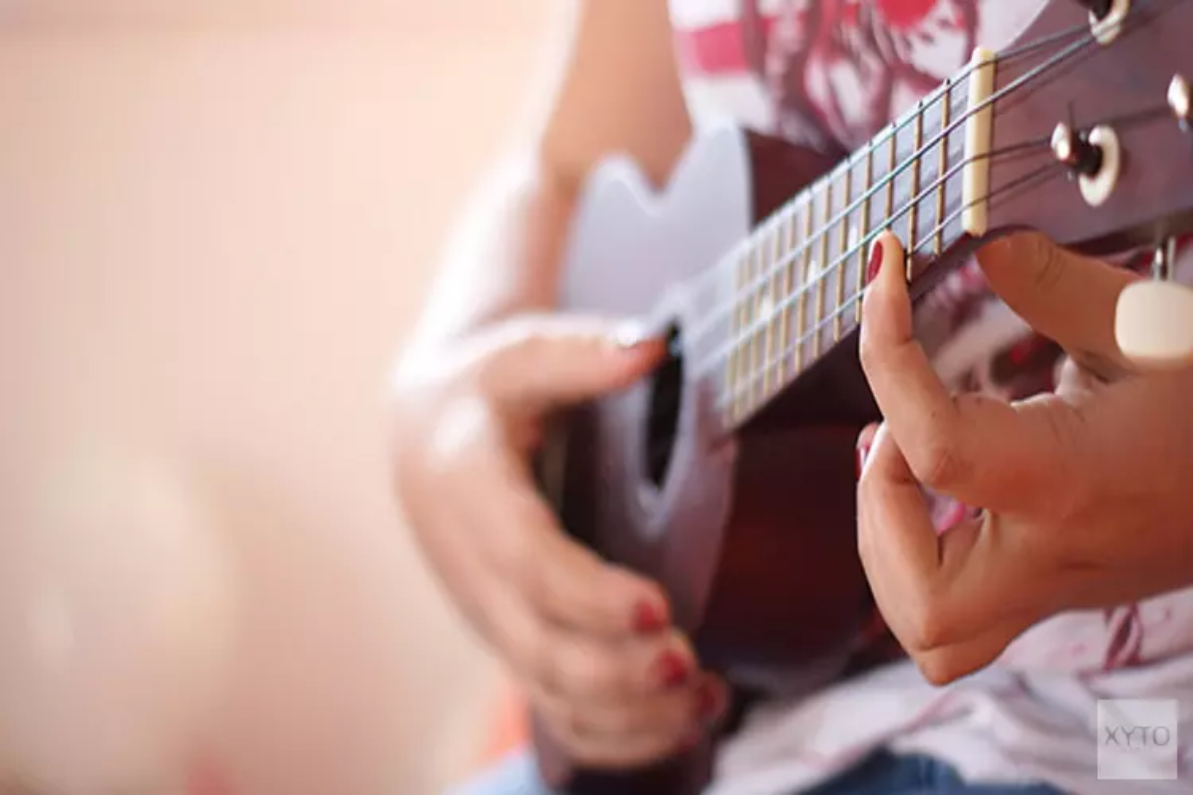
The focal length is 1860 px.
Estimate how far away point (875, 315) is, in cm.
34.4
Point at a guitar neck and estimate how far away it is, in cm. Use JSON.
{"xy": [835, 245], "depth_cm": 39.4}
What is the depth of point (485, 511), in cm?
56.3
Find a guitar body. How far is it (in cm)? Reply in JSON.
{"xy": [699, 471], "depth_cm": 47.9}
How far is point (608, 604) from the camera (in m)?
0.521
